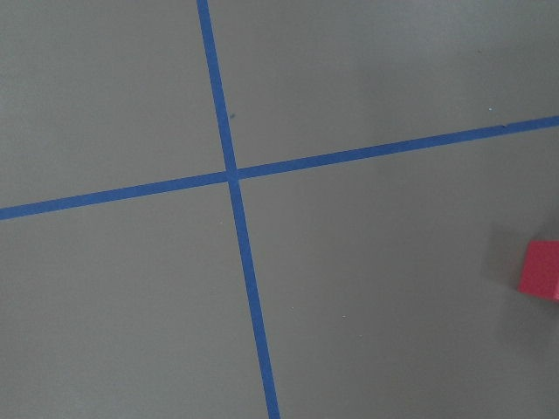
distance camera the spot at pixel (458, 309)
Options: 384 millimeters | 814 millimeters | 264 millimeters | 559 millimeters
384 millimeters
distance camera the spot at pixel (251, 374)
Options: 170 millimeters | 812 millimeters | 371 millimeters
371 millimeters
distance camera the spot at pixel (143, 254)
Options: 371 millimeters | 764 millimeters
371 millimeters
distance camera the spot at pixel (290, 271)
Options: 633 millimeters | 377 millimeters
377 millimeters
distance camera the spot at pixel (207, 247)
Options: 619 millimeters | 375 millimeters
375 millimeters
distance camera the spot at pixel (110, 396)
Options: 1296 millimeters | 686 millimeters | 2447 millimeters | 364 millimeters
364 millimeters
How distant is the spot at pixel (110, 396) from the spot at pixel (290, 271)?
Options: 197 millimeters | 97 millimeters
197 millimeters
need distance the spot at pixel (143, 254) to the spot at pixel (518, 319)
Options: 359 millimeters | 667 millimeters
359 millimeters
